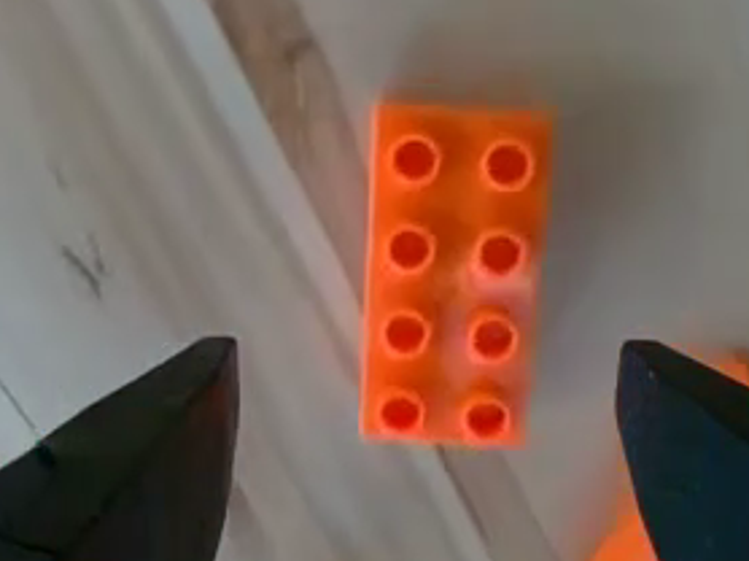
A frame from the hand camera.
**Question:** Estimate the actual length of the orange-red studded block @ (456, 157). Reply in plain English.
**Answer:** The span of the orange-red studded block @ (456, 157) along its longest direction is 2.5 inches.

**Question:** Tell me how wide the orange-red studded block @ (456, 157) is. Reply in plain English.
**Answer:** Side to side, the width of the orange-red studded block @ (456, 157) is about 1.2 inches.

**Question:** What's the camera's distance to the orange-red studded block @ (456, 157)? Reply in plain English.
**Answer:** The depth of the orange-red studded block @ (456, 157) is 6.1 inches.

